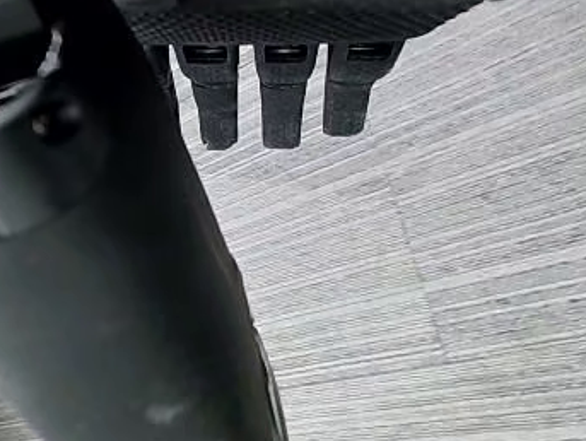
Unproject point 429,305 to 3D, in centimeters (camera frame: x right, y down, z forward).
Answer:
(16.7, 10.4, 66.8)

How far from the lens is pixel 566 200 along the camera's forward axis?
598 mm

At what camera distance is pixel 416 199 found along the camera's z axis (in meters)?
0.68

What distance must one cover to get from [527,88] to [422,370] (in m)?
0.36

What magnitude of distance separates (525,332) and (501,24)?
1.191 feet

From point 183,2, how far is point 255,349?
0.185 feet

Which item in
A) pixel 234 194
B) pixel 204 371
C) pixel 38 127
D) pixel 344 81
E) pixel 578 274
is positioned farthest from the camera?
pixel 234 194

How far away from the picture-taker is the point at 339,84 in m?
0.14

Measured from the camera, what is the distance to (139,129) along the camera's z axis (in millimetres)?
59

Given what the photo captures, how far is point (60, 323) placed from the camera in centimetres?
5.9

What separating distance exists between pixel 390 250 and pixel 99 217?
2.156ft

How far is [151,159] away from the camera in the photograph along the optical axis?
2.38 inches

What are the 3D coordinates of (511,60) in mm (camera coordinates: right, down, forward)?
(259, -192, 629)

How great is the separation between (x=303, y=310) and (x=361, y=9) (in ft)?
2.30

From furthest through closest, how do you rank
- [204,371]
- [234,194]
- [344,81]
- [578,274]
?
[234,194], [578,274], [344,81], [204,371]

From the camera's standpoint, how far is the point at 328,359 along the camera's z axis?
0.73 m

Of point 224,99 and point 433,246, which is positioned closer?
point 224,99

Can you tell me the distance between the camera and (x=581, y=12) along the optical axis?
1.949 ft

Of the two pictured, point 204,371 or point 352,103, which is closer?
point 204,371

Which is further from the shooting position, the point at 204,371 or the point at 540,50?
the point at 540,50

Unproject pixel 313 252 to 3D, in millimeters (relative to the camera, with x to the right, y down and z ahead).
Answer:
(27, 45, 749)

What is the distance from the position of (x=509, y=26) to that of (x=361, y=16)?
635 millimetres

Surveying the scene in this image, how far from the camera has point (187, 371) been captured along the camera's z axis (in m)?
0.07
